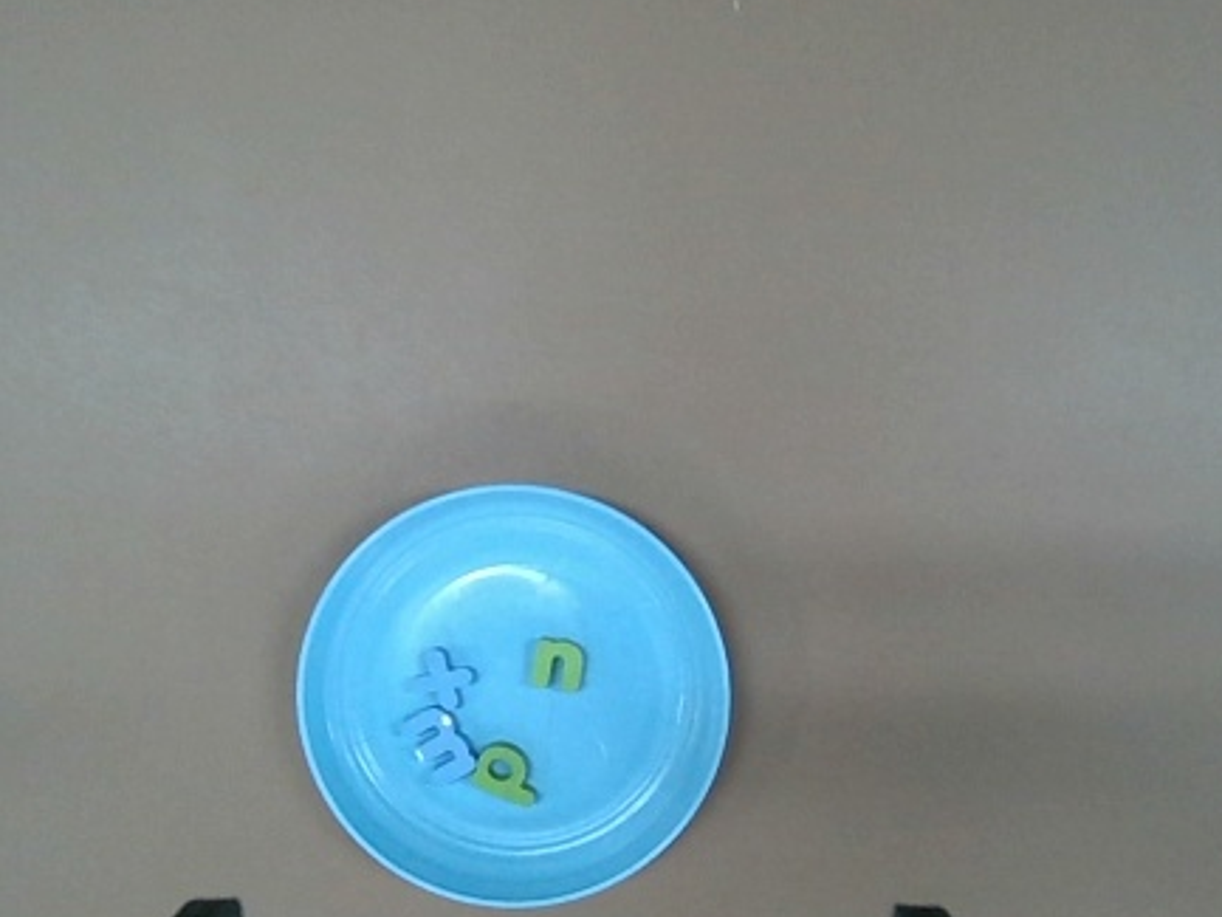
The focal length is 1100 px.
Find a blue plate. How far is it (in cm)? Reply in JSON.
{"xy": [517, 695], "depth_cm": 52.5}
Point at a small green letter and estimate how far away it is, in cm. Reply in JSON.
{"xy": [560, 661], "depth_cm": 52.2}
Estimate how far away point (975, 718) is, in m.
0.538
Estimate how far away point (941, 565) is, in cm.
53.0
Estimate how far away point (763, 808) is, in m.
0.538
